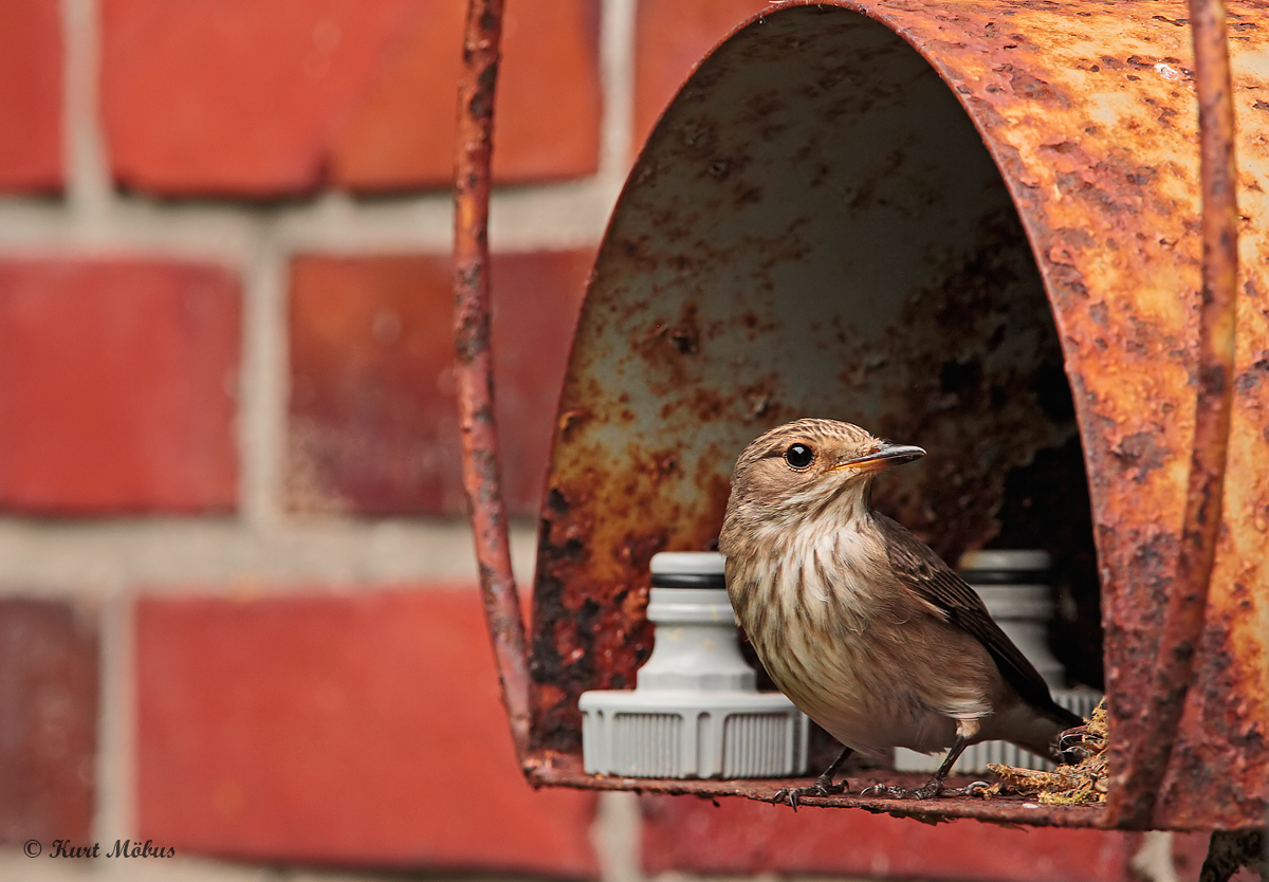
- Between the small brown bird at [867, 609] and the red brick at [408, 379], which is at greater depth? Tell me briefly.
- the red brick
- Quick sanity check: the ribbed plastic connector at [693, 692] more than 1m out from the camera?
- No.
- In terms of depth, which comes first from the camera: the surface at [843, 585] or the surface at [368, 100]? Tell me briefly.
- The surface at [843, 585], it seems.
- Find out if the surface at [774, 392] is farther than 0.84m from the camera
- No.
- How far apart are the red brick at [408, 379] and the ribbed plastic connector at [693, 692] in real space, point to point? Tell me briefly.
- Somewhere around 0.166m.
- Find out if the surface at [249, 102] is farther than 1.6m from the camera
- No.
